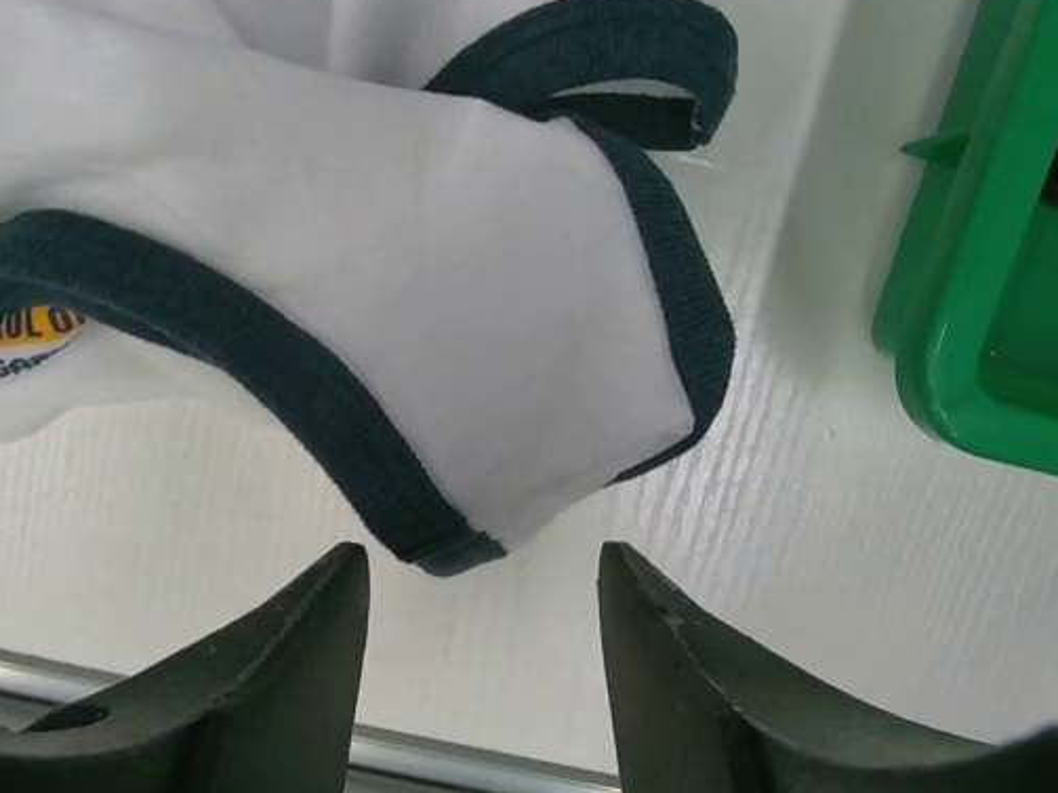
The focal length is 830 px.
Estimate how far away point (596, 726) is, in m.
0.244
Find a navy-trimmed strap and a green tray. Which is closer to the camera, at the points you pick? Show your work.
Navy-trimmed strap: at (598, 36), depth: about 15.4 cm
Green tray: at (1023, 314), depth: about 21.4 cm
Comparison: 15.4 < 21.4
Closer to the camera: navy-trimmed strap
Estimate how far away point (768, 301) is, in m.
0.217
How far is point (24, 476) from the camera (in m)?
0.231
